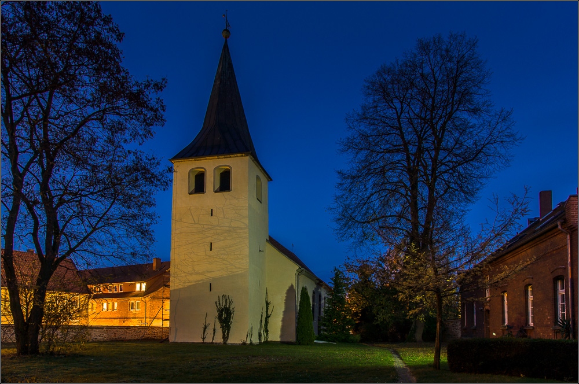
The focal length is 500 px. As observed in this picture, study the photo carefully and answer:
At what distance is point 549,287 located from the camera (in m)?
16.0

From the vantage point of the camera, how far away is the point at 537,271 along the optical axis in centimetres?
1714

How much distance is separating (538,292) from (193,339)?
51.6ft

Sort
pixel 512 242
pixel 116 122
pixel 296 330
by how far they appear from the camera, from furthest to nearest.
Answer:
pixel 296 330 > pixel 512 242 > pixel 116 122

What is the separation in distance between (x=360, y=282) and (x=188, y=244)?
10.5 metres

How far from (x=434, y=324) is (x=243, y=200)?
1486 cm

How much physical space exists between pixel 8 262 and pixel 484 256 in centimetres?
1246

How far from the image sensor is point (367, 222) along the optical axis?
73.1 ft

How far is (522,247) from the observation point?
18.7 metres

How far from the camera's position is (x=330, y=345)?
2659 centimetres

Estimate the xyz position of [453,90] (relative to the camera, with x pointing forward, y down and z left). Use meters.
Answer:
(23.06, -4.65, -7.51)

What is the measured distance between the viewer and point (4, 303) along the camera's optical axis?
1464cm

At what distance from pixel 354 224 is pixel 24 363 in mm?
14419

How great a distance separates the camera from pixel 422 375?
10.8m

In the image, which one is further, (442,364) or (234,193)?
(234,193)

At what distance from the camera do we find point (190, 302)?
25.4 m

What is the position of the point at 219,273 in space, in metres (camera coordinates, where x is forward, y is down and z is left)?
(25.44, 4.13, 3.55)

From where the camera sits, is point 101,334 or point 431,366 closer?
point 431,366

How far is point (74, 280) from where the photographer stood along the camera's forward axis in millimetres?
14781

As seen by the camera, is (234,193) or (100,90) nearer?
(100,90)

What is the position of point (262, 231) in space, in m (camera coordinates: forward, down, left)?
(28.56, 2.25, 1.53)

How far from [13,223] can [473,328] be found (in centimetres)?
2297

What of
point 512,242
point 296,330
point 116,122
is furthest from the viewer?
point 296,330
